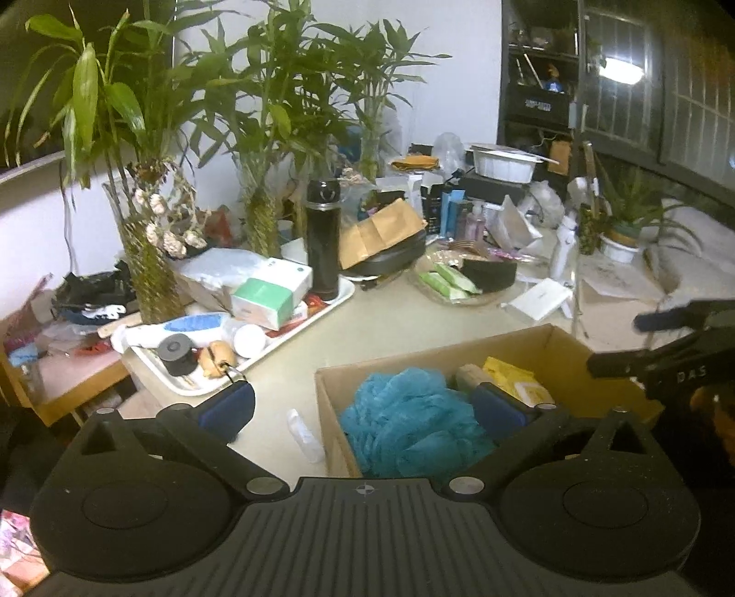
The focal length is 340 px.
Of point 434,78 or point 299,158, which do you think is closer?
point 299,158

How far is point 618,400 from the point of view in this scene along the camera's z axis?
0.25 m

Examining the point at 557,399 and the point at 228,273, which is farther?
the point at 228,273

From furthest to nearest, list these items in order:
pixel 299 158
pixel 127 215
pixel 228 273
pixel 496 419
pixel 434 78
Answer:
pixel 434 78 > pixel 299 158 > pixel 228 273 > pixel 127 215 > pixel 496 419

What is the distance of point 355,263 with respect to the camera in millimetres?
699

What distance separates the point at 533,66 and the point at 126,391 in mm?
1934

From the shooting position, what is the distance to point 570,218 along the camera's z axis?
662 mm

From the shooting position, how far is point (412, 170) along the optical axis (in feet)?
3.58

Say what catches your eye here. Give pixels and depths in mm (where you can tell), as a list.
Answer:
- open cardboard box (542, 342): 336 mm
- white tray (331, 302): 679 mm
- white box (540, 301): 657 mm
- blue mesh bath pouf (404, 422)
- black flask (322, 239): 628 mm

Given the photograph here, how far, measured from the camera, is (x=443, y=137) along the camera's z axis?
3.906ft

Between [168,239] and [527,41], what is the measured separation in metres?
1.75

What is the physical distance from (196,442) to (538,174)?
155.4 cm

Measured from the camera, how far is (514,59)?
1150 millimetres

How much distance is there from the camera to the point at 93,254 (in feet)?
2.60

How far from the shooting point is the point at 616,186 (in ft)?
4.59

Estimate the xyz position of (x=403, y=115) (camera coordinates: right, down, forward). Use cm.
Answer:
(20.3, -98.7, 156.6)

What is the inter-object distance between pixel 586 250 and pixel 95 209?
2058 mm

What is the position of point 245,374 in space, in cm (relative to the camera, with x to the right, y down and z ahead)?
(-17.9, 10.3, 48.7)
